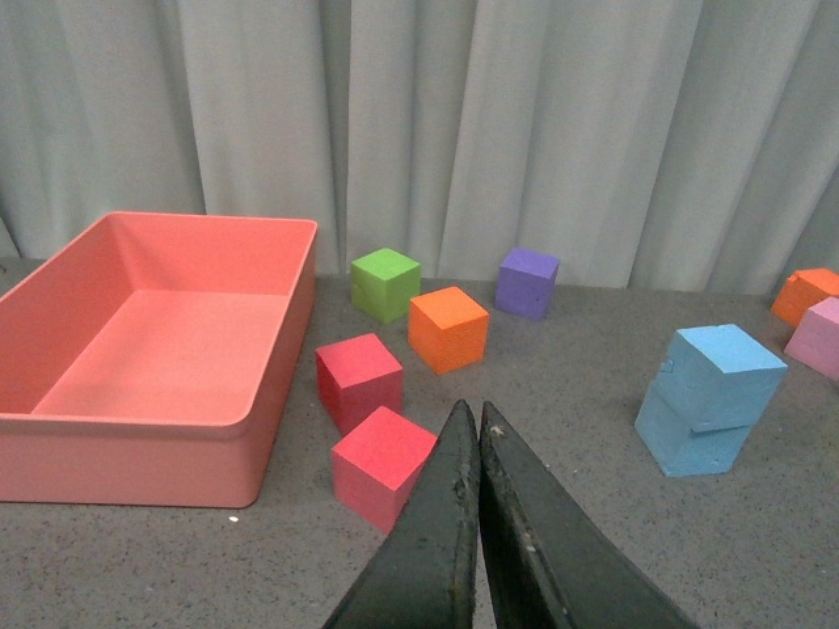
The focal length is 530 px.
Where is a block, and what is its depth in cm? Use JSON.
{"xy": [447, 321], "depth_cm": 52.3}
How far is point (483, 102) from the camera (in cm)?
58.9
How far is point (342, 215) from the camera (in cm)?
69.0
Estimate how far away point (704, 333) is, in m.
0.42
